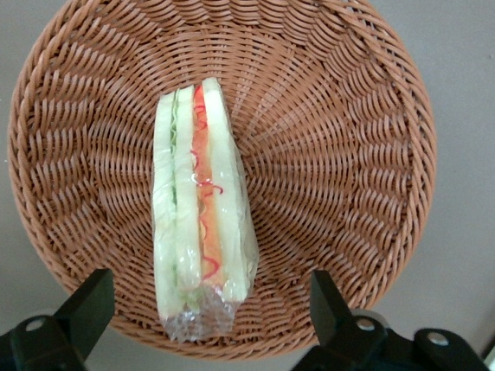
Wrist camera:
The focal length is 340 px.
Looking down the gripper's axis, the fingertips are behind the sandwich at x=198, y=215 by 2.5 cm.
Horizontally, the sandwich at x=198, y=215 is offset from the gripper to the left.
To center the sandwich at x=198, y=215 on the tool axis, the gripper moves 1.0 cm left and 2.2 cm up.
